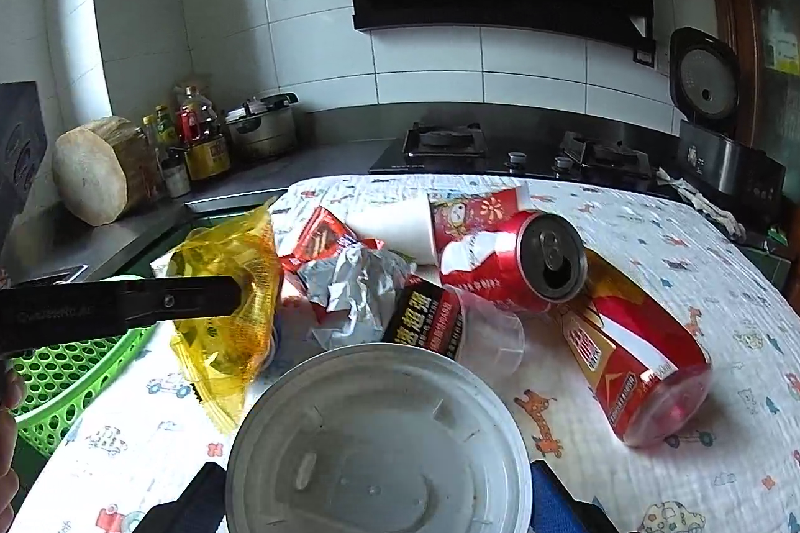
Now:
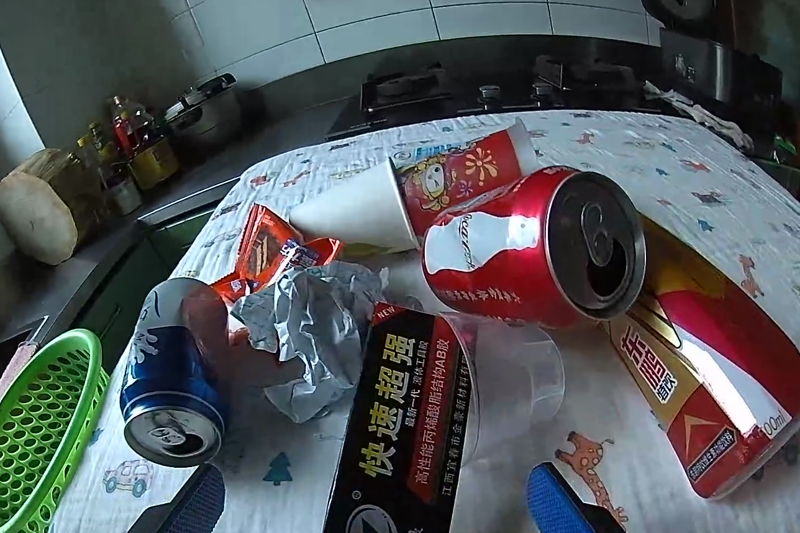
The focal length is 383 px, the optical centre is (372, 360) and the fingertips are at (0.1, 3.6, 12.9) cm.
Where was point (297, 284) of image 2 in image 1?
[360, 251]
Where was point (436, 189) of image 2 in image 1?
[457, 221]
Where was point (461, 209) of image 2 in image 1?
[472, 233]
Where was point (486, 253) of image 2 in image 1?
[483, 256]
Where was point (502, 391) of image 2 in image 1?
[481, 340]
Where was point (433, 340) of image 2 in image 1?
[442, 301]
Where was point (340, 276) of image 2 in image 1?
[386, 257]
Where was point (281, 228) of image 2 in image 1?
[339, 226]
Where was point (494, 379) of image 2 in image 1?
[477, 334]
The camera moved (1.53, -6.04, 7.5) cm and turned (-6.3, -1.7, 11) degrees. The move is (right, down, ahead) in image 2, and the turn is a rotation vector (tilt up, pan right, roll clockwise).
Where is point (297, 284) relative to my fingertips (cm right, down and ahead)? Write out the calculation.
In image 1: (360, 251)
Lens distortion: small
Corrected for the turn = (360, 251) rotated by (6.3, 1.7, -11) degrees = (346, 208)
Shift in y = 208 − 284 = -76 px
Pixels from centre = 208 − 360 = -152 px
Depth = (focal length × move down − pixels from centre × move ahead) / shift = (383 × (-6.04) − (-152) × 7.5) / (-76) = (-2313.32 − (-1140)) / (-76) = -1173.32 / (-76) = 15.4 cm
Right of the camera = (x − centre x) × depth / focal length = (297 − 372) × 15.4 / 383 = -3.0 cm
Down from the camera = (y − centre y) × depth / focal length = (284 − 360) × 15.4 / 383 = -3.1 cm
Offset = (right, down, depth) − fingertips = (-3.0, -3.1, 15.4) − (0.1, 3.6, 12.9) = (-3.1, -6.7, 2.5) cm
If I closed now, would that point be between the fingertips? no
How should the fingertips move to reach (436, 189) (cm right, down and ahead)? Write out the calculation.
In image 1: (457, 221)
Lens distortion: small
Corrected for the turn = (457, 221) rotated by (6.3, 1.7, -11) degrees = (440, 154)
Shift in y = 154 − 189 = -35 px
Pixels from centre = 154 − 360 = -206 px
Depth = (focal length × move down − pixels from centre × move ahead) / shift = (383 × (-6.04) − (-206) × 7.5) / (-35) = (-2313.32 − (-1545)) / (-35) = -768.32 / (-35) = 22.0 cm
Right of the camera ≈ 4.0 cm
Down from the camera ≈ -10.7 cm
Offset = (right, down, depth) − fingertips = (4.0, -10.7, 22.0) − (0.1, 3.6, 12.9) = (3.9, -14.3, 9.1) cm
If I closed now, would that point be between the fingertips? no
